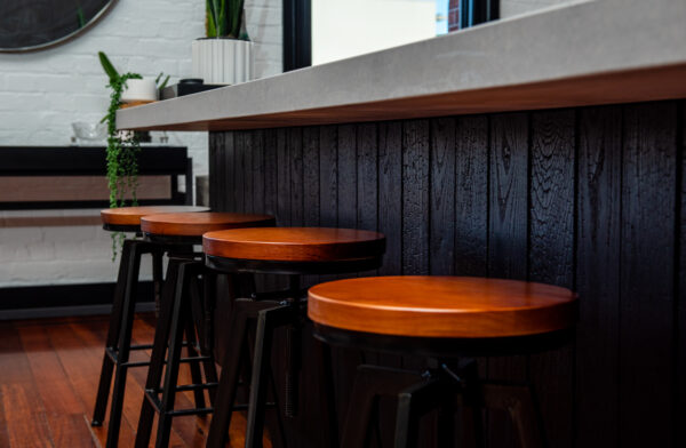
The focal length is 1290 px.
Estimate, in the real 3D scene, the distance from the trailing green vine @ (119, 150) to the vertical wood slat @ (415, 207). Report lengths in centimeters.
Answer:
They're about 177.8 centimeters apart.
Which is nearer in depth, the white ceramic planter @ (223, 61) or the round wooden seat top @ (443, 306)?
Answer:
Pretty sure it's the round wooden seat top.
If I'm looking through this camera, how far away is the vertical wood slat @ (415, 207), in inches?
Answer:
It's roughly 97.6 inches from the lens.
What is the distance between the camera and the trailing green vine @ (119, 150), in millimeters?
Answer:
The camera is 4037 millimeters from the trailing green vine @ (119, 150).
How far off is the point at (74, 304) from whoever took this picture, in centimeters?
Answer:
Approximately 458.4 centimeters.
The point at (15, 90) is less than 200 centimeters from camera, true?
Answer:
no
